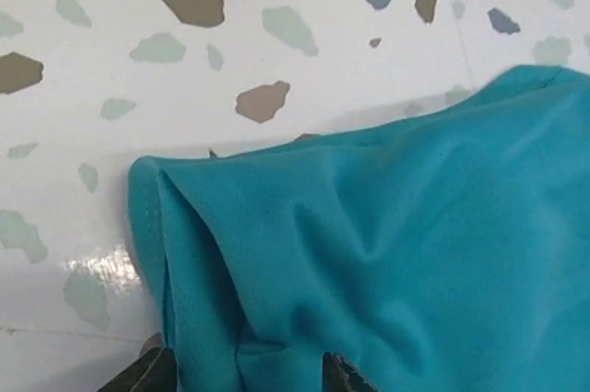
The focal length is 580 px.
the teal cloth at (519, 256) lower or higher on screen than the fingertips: higher
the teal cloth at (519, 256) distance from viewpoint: 17.7 cm
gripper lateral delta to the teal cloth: right by 8.2 cm
